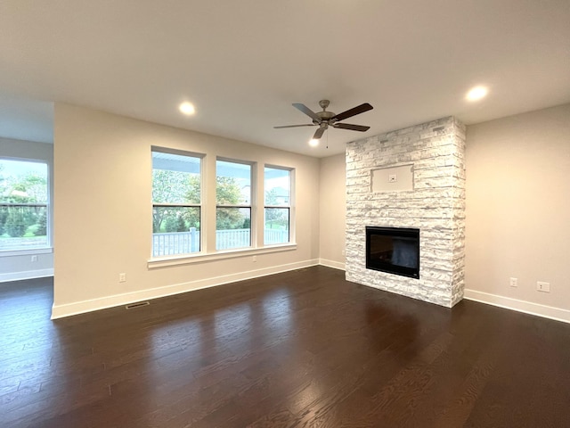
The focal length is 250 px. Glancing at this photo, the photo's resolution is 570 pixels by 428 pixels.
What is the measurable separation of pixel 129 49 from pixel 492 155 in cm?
471

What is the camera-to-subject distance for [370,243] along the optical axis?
4688 millimetres

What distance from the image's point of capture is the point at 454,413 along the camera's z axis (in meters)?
1.72

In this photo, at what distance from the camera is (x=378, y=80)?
263 centimetres

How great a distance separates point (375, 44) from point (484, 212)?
3167 mm

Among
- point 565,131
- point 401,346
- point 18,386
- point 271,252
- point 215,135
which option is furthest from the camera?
point 271,252

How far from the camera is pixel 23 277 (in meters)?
4.91

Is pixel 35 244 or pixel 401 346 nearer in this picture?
pixel 401 346

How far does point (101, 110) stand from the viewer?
137 inches

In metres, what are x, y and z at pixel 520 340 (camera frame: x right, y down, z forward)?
(2.52, 1.35, 2.71)

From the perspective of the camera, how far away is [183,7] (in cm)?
171

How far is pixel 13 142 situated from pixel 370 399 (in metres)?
7.07

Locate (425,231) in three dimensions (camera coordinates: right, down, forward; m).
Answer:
(2.17, 0.27, 3.91)

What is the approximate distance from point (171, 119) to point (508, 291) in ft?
18.1

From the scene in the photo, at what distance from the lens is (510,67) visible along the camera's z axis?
92.9 inches

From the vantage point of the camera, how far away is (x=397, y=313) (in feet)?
11.3

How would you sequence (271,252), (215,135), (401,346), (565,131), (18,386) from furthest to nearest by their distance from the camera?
(271,252)
(215,135)
(565,131)
(401,346)
(18,386)

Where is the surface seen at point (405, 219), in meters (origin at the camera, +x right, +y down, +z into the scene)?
(1.98, 0.09, 4.15)

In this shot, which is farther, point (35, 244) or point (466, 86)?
point (35, 244)

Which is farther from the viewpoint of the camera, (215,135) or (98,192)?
(215,135)

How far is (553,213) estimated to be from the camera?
3.27 meters

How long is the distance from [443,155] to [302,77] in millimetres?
2488

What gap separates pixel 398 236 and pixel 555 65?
8.83ft
